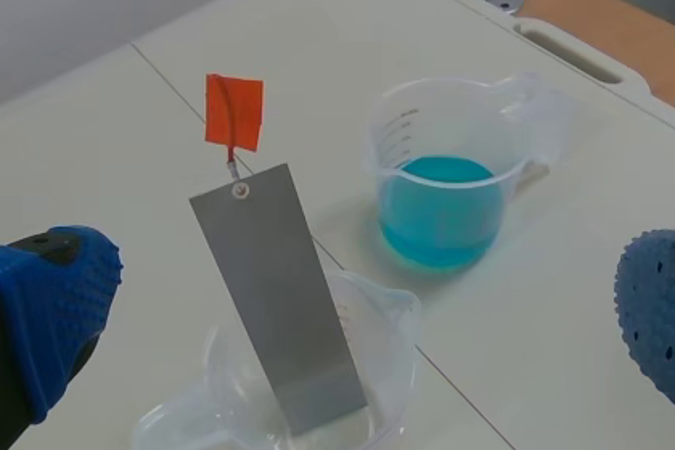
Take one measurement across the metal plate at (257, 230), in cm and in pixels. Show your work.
Actual size ≈ 4.2 cm
Edges: (241, 318), (326, 285)
Size in the image = √((326 − 241)² + (318 − 285)²) = 91 px
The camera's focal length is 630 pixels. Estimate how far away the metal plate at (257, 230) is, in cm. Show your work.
Depth = focal length × actual size / size in the image = 630 × 4.2 / 91 = 29.1 cm
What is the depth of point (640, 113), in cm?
45.3
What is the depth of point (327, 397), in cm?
32.4
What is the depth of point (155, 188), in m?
0.458
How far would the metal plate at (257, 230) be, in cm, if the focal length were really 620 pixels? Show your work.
Depth = focal length × actual size / size in the image = 620 × 4.2 / 91 = 28.6 cm
